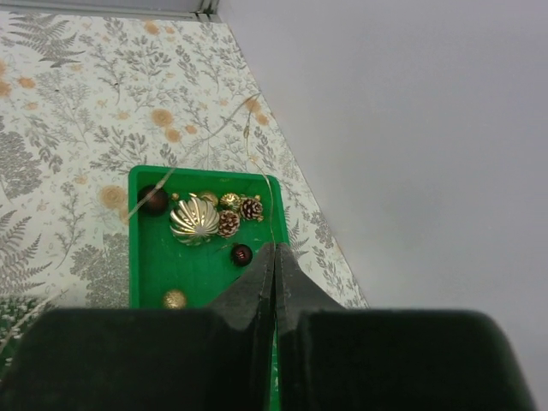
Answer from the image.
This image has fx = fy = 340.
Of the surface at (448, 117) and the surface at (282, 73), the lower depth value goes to the surface at (448, 117).
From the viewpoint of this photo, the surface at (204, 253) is 54.9 centimeters away.
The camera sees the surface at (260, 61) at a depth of 72.9 centimeters.
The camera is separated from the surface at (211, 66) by 72.2 centimeters.
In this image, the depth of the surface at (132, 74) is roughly 62.6 centimeters.
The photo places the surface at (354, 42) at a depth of 52.3 centimeters.
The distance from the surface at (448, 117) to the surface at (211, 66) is 50.2 centimeters.
